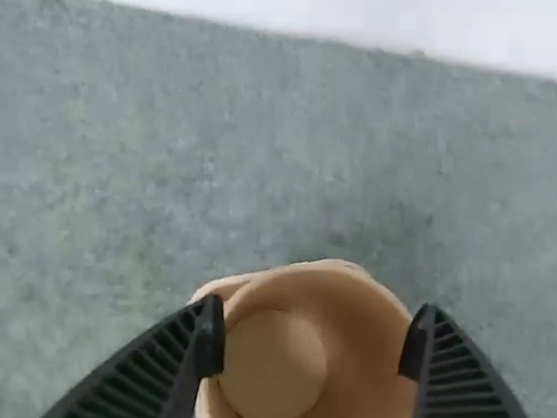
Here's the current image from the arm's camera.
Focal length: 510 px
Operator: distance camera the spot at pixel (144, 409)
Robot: The depth is 9.0 cm.
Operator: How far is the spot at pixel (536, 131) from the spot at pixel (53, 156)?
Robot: Looks like 36.0 cm.
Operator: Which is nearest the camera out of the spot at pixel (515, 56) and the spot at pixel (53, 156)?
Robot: The spot at pixel (53, 156).
